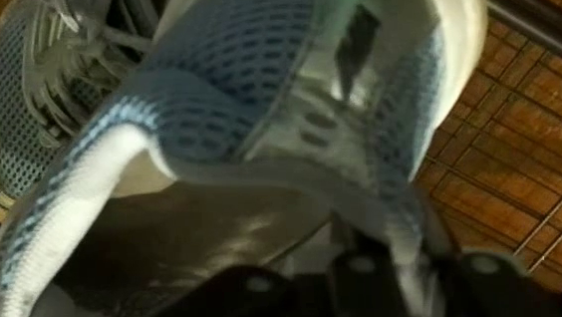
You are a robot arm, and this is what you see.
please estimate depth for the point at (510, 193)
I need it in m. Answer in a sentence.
The point at (510, 193) has a depth from the camera of 0.84 m.
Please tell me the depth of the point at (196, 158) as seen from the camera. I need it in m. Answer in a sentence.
From the viewpoint of this photo, the point at (196, 158) is 0.13 m away.
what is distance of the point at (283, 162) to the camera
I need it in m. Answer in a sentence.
Along the camera's viewing axis, the point at (283, 162) is 0.13 m out.
